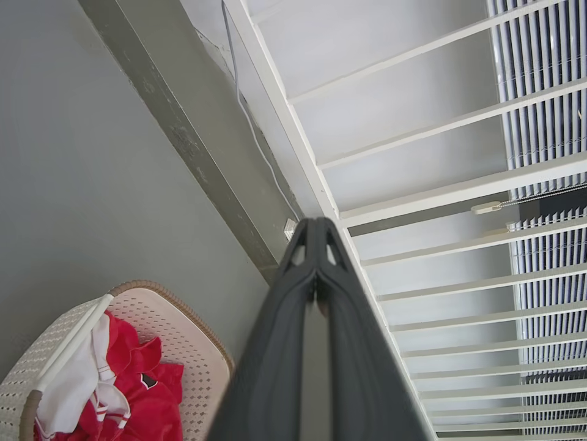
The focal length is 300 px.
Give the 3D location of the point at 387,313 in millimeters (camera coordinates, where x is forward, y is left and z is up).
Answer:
(1198, -379, -374)

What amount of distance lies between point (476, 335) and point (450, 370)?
0.24 metres

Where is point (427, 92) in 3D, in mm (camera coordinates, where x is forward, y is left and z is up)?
(864, -400, 382)

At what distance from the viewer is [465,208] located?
3.187 ft

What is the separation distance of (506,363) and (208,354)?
1321 millimetres

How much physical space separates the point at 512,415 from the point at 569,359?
0.45 metres

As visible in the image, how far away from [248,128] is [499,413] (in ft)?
5.58

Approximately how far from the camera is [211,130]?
71.6 cm

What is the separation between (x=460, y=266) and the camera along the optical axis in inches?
43.34

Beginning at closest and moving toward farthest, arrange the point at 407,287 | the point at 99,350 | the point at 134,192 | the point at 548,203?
the point at 99,350
the point at 134,192
the point at 548,203
the point at 407,287

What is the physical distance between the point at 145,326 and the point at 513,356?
1.40 m

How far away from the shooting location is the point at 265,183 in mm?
909

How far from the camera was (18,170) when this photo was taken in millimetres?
411

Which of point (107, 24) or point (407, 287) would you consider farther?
point (407, 287)

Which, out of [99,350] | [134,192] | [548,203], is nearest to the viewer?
[99,350]

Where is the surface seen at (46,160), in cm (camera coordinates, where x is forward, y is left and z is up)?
(44.7, 37.0, 9.0)

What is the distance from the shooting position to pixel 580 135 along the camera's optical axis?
689 millimetres

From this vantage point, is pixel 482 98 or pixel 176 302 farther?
pixel 482 98

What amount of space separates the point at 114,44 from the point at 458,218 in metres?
1.09

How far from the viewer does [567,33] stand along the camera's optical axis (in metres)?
0.57

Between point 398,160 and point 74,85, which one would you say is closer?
point 74,85

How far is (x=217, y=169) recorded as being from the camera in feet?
2.34

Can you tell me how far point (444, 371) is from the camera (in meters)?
1.32
